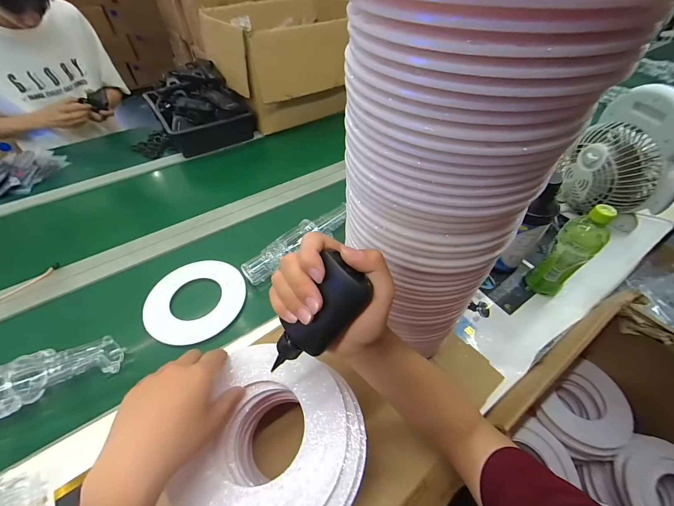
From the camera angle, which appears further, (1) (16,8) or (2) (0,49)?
(2) (0,49)

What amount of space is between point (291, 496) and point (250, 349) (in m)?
0.169

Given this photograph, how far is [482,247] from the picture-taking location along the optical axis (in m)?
0.283

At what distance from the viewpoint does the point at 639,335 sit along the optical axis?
0.546 m

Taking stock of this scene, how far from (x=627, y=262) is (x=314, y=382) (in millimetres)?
721

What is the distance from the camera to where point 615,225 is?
723mm

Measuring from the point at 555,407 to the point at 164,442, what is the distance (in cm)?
76.1

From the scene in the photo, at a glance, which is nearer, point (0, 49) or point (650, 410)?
point (650, 410)

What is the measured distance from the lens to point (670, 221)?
69.4 centimetres

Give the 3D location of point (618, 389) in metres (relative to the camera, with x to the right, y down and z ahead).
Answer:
(0.609, 0.295, 0.640)

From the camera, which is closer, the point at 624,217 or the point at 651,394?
the point at 651,394

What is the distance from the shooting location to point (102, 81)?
3.892ft

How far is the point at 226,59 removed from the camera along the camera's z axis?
0.953 metres

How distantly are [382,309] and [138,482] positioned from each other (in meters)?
0.235

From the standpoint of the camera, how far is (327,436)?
326 millimetres

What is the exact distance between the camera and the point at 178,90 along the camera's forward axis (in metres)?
0.929

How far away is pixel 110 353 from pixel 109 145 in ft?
3.284

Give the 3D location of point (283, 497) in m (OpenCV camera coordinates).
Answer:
(-0.052, 0.241, 0.290)

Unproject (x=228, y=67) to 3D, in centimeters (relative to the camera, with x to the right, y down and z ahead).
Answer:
(-35.8, -61.0, 97.3)

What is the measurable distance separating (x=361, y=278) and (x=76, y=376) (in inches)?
22.19

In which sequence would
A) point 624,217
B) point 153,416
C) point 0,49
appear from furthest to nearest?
1. point 0,49
2. point 624,217
3. point 153,416

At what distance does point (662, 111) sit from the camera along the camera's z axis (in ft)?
1.831

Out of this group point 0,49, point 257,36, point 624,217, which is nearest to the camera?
point 624,217
